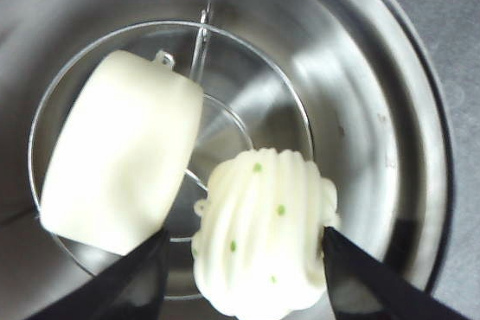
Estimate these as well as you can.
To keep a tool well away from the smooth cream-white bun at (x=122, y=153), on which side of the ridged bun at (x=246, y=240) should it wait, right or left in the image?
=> right
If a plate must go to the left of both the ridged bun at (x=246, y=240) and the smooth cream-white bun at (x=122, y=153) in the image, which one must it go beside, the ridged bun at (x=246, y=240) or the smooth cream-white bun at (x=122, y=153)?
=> the smooth cream-white bun
